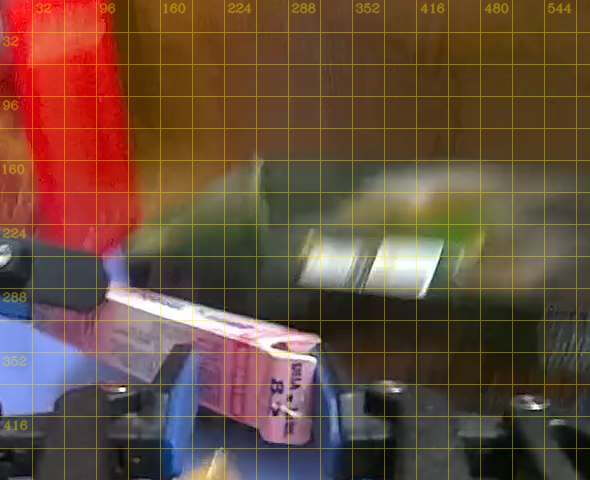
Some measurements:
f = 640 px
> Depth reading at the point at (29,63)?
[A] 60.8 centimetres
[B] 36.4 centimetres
B
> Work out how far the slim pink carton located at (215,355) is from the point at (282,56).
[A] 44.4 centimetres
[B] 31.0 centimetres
B
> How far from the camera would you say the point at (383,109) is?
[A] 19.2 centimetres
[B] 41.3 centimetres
B
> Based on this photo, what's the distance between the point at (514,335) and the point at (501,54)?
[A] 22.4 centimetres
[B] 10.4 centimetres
A
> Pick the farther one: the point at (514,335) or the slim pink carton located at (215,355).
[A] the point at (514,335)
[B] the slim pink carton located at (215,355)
A
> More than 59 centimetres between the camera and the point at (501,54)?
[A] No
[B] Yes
A
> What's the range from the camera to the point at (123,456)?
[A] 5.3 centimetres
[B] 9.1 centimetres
B
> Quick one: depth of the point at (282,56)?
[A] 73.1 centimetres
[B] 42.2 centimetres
B
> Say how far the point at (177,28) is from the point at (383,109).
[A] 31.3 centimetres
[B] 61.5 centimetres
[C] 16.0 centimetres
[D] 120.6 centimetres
C
